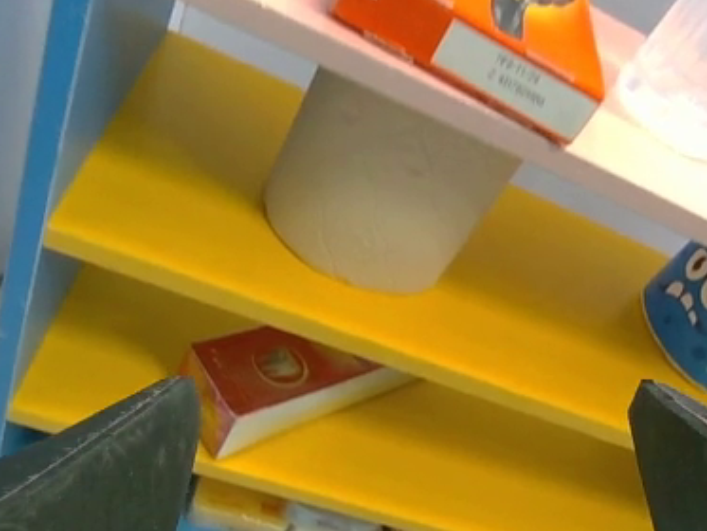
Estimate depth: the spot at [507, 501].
49 cm
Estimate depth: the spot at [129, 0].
32 cm
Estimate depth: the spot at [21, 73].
53 cm
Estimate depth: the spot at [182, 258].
34 cm
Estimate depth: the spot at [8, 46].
50 cm
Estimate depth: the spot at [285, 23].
26 cm
